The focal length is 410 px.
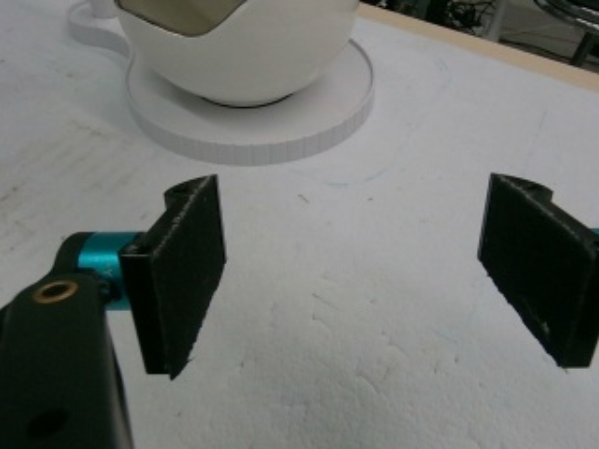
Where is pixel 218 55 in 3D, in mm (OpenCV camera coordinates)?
(-39, -81, 196)

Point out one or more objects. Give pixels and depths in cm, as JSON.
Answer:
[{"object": "white bowl", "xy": [236, 45], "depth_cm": 19.2}]

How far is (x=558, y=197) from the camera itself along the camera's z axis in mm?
222

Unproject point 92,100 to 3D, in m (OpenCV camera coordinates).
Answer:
(-0.136, -0.082, 0.274)

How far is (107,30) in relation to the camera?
310mm

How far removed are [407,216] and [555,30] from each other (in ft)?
6.874

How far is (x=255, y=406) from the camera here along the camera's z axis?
0.151 m

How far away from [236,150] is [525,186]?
0.538ft

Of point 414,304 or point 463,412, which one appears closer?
point 463,412

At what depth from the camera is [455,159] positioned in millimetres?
241

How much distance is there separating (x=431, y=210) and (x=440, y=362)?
0.274ft

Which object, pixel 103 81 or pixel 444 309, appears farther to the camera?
pixel 103 81

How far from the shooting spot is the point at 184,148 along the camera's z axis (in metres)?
0.237

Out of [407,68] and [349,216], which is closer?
[349,216]

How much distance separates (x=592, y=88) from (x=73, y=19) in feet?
1.325

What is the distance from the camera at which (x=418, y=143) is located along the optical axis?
0.250 m

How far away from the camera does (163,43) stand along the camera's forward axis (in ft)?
0.656

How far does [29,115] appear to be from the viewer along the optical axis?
0.863 ft
